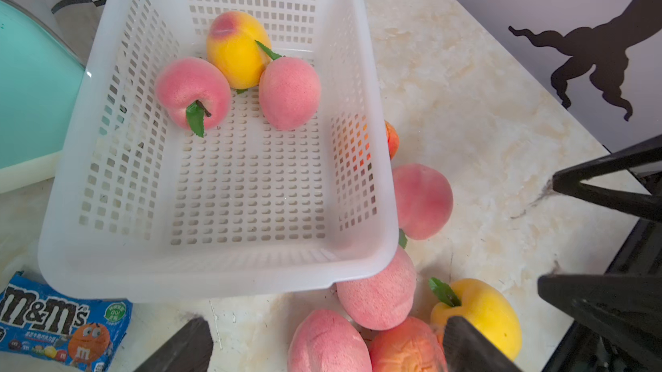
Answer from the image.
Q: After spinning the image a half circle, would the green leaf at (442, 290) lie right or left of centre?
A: Left
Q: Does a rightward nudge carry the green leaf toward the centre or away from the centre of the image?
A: Away from the centre
